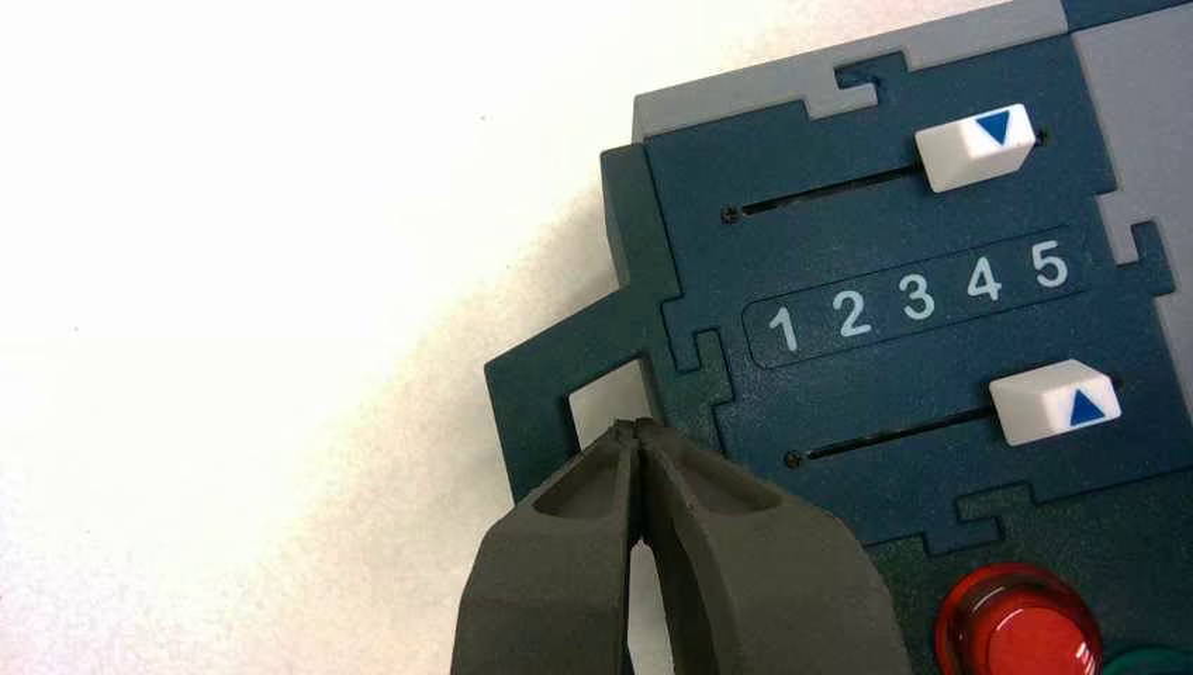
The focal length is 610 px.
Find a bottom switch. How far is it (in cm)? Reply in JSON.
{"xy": [1054, 400], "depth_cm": 11.9}
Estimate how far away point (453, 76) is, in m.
0.222
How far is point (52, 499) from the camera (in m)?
0.220
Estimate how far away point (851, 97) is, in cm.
13.8
